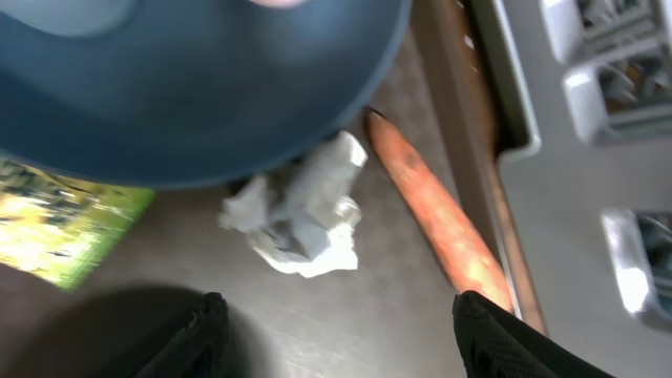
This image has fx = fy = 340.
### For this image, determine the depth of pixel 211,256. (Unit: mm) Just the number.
169

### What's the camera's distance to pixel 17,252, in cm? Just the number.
13.6

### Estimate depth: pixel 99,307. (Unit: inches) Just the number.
6.1

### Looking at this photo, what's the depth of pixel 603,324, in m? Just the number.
0.190

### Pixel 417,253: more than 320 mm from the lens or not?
no

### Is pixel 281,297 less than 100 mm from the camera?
no

